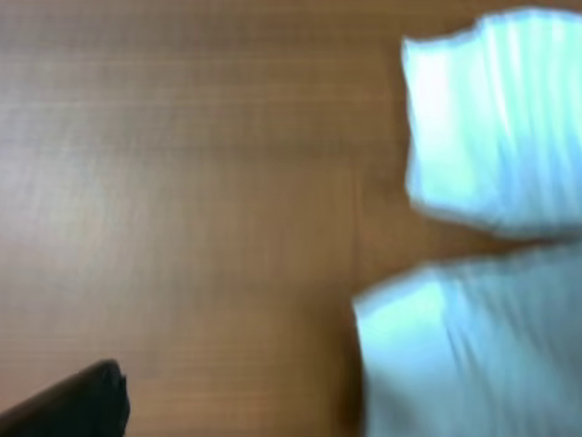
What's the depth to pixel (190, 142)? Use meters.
about 0.191m

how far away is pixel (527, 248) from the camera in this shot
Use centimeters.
about 18.8cm

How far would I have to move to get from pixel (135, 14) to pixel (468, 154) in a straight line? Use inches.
about 5.5in

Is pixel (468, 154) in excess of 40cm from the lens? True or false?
false

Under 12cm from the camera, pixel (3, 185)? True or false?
false

